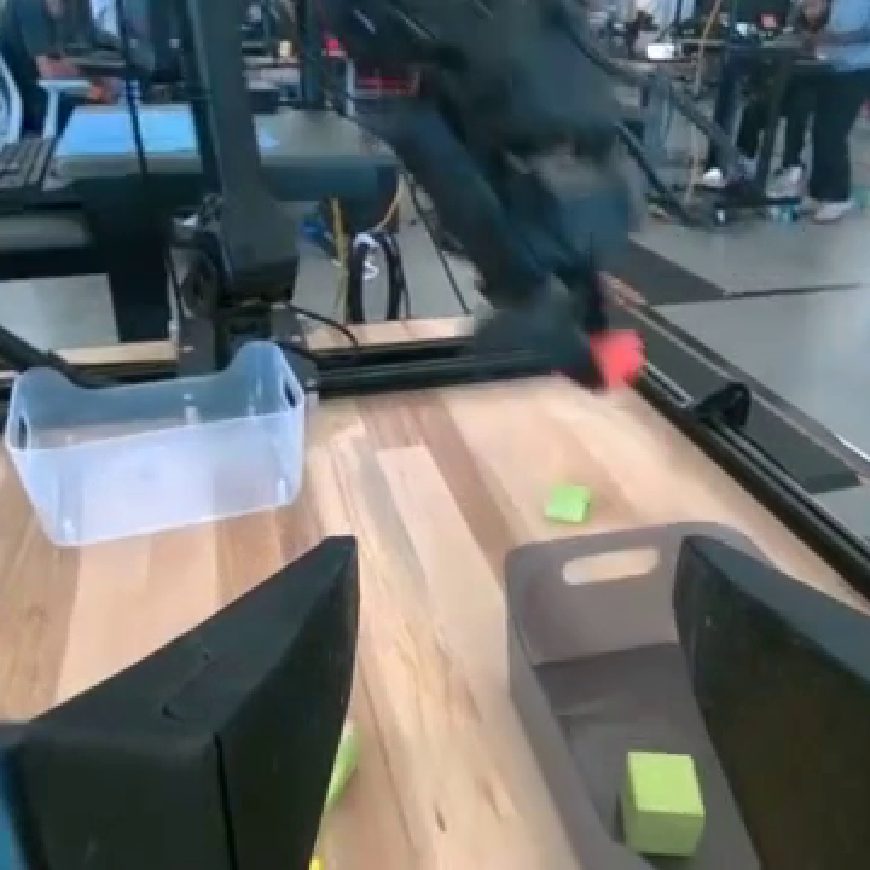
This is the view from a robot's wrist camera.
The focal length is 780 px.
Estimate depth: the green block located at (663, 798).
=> Looks like 13.2 inches.
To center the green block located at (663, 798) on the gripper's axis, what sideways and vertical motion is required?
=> 3.3 inches to the right and 8.2 inches down, roughly.
